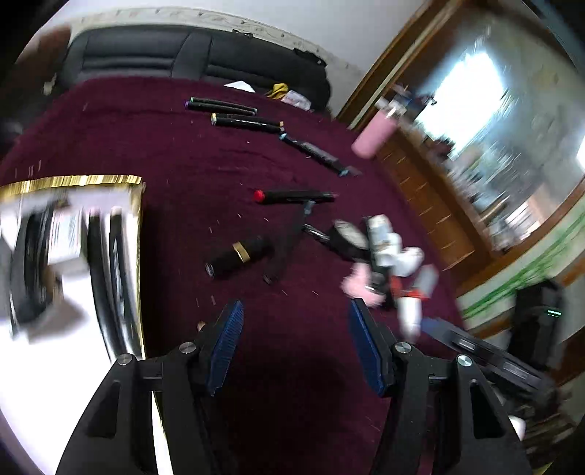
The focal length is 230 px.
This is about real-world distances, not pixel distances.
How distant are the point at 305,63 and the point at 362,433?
1.711 meters

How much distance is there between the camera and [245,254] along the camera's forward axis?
0.711 ft

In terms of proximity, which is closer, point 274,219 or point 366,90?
point 274,219

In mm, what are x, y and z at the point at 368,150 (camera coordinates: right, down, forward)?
(205, -265, 550)

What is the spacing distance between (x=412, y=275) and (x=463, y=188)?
809mm

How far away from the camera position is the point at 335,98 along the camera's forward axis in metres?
1.514

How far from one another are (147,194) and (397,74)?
5.251 feet

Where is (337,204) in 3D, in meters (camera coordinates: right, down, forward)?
(0.074, -0.072, 0.369)

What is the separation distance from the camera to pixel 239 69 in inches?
38.70

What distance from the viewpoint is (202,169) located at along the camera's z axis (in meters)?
0.268

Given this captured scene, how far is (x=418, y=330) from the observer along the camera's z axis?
271 mm

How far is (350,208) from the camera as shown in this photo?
1.258 ft

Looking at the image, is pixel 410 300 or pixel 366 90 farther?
pixel 366 90

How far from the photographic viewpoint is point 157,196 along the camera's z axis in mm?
213

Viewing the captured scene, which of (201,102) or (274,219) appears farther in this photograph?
(201,102)

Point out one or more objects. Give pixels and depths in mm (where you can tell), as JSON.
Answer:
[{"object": "red-capped pen", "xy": [293, 196], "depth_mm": 306}, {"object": "gold band", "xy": [241, 251]}, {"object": "pink cup", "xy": [373, 137], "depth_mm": 520}]

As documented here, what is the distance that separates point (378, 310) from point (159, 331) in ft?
0.847

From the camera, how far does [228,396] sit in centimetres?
14.6
